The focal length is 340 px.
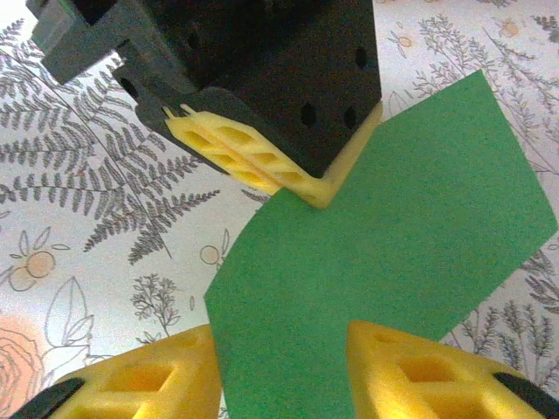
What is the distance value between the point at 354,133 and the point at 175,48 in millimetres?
52

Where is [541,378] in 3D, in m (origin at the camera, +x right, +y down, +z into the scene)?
(0.121, 0.079, 0.158)

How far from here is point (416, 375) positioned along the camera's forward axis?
0.235 ft

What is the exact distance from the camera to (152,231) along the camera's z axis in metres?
0.149

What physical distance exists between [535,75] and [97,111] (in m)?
0.278

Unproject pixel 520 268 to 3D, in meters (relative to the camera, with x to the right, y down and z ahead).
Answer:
(0.125, 0.031, 0.177)

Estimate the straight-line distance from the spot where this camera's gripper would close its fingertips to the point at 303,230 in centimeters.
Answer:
4.2

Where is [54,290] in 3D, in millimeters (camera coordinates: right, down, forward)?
(-90, 32, 134)

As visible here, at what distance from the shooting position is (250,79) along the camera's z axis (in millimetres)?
69

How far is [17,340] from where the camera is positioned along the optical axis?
12.5 cm

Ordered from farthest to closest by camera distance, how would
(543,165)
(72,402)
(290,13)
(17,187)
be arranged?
(543,165)
(17,187)
(290,13)
(72,402)

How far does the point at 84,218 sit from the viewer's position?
14.5 centimetres

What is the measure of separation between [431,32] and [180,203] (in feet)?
0.663

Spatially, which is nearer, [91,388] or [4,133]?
[91,388]

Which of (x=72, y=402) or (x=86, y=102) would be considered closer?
(x=72, y=402)

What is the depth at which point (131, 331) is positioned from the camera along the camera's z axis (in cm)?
13.4

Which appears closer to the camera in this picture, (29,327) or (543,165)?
(29,327)

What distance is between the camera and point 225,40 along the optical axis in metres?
0.071

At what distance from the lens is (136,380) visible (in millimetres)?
71

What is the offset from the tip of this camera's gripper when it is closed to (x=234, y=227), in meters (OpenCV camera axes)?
(-0.023, -0.027, 0.063)

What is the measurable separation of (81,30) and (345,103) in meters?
0.064

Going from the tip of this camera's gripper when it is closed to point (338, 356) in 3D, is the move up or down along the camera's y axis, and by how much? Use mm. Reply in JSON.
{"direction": "down", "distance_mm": 24}

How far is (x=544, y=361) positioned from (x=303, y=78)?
179 millimetres

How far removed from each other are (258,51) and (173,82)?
2.0 centimetres

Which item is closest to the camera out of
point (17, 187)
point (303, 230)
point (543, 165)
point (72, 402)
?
point (72, 402)

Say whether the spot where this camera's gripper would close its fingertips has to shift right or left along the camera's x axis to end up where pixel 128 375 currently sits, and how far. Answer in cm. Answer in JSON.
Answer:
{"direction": "left", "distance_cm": 3.2}

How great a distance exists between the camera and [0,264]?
5.24 inches
